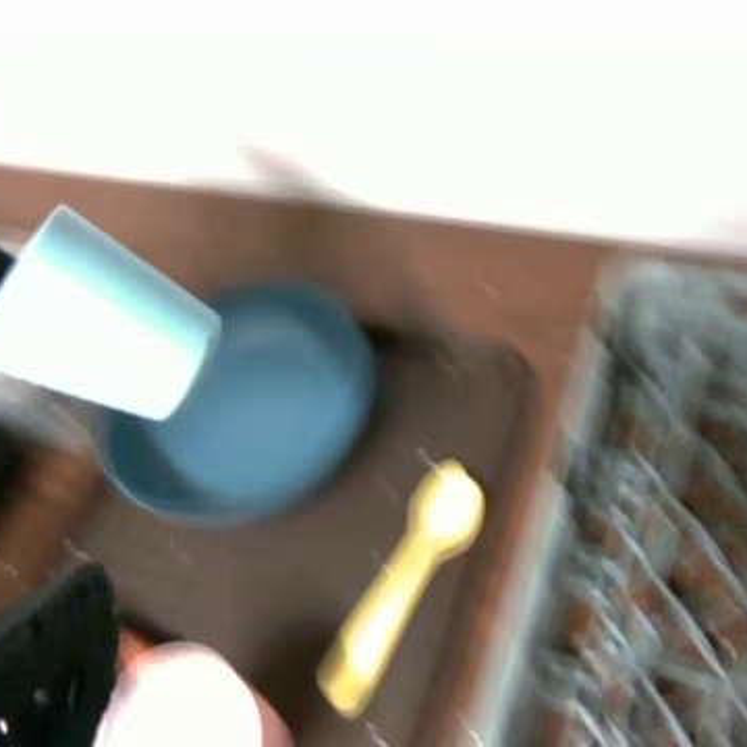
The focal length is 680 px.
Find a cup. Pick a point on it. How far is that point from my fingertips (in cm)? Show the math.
Where the fingertips would meet: at (427, 617), depth ≈ 9.5 cm
Cup: at (96, 330), depth ≈ 29.4 cm
Ahead = object depth − fingertip depth = 29.4 − 9.5 = 19.9 cm
Right of the fingertips ≈ -14.6 cm
Down from the fingertips ≈ -5.2 cm
Total distance = √(ahead² + right² + down²) = √(19.9² + (-14.6)² + (-5.2)²) = 25.2 cm
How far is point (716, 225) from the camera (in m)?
0.53
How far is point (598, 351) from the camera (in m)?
0.39
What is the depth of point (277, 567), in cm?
44.9
